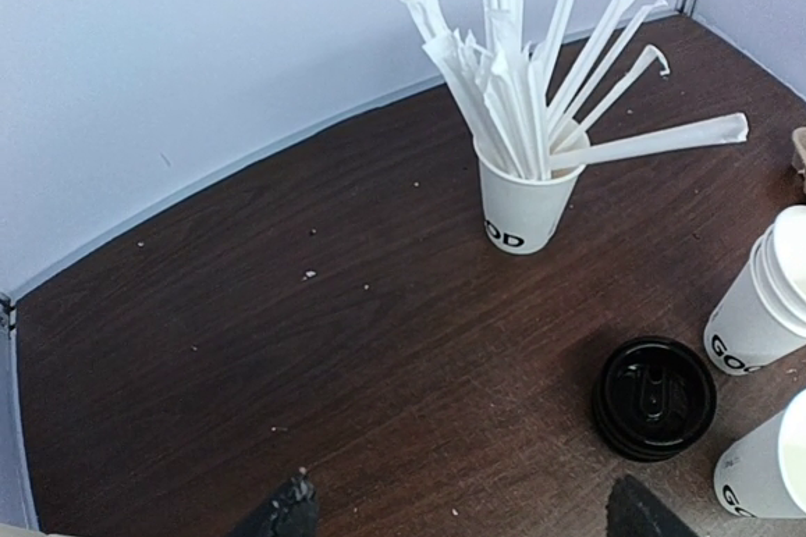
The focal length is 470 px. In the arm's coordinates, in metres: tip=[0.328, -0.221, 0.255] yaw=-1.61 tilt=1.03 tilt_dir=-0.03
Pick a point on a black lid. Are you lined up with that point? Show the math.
Black lid: at (654, 399)
Going straight down, the gripper lands at: (467, 533)
Offset right in the image ≈ 0.137 m
Offset up in the image ≈ 0.086 m
Image right, in the arm's axes = (cos(yaw), sin(yaw)) = (cos(-1.61), sin(-1.61)) = (-0.039, -0.999)
Image up, in the arm's axes = (-sin(yaw), cos(yaw)) = (0.999, -0.039)
Move = offset right × image right + offset up × image up = 0.137 × (-0.039, -0.999) + 0.086 × (0.999, -0.039) = (0.081, -0.140) m
Goal = tip + move = (0.328, -0.221) + (0.081, -0.140) = (0.409, -0.361) m
Length of the move = √(0.081² + (-0.140)²) = 0.162 m
Lined up (within 0.02 m)? 0.162 ≥ 0.02, so no
